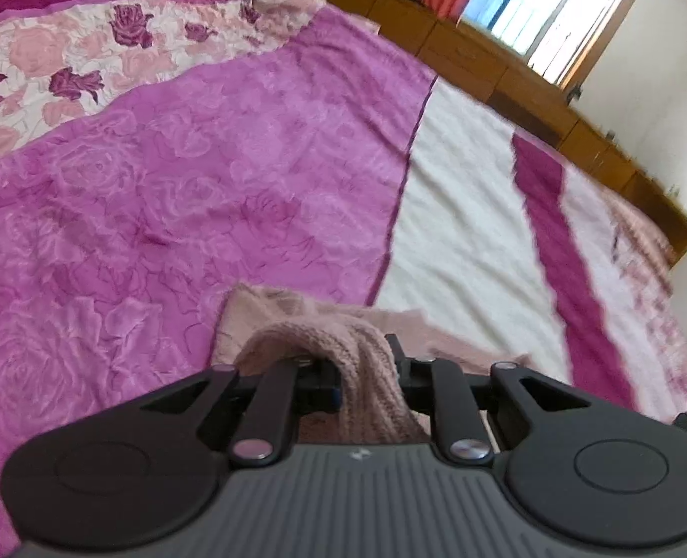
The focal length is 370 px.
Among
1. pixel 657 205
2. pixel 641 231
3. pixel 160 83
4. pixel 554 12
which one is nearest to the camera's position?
pixel 160 83

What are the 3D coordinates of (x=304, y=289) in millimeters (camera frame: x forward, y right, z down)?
(329, -34, 10)

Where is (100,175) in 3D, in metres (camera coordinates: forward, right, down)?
(0.293, -0.237, -0.095)

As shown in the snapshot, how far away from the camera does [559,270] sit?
23.54 inches

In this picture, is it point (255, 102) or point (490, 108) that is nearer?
point (255, 102)

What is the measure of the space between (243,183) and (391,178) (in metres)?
0.25

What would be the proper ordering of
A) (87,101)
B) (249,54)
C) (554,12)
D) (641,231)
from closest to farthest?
(87,101)
(249,54)
(641,231)
(554,12)

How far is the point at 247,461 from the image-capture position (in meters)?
0.06

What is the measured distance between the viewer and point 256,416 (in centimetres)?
7.3

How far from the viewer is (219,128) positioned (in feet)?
1.40

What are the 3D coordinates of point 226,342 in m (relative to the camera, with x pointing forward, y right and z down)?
(0.240, -0.079, 0.043)

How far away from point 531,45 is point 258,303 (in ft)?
9.45

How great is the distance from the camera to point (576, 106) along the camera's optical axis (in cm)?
213.6

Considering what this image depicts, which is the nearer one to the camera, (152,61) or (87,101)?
(87,101)

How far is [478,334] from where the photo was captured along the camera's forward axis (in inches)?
15.27

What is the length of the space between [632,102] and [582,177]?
2074 mm

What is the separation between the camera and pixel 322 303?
0.31 m

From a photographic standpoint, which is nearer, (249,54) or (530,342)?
(530,342)

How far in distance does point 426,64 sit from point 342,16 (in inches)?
46.92

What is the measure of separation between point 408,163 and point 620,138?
2.71 meters

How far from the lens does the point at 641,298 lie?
721 mm

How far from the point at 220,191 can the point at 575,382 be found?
48.0 cm

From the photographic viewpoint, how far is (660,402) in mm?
445
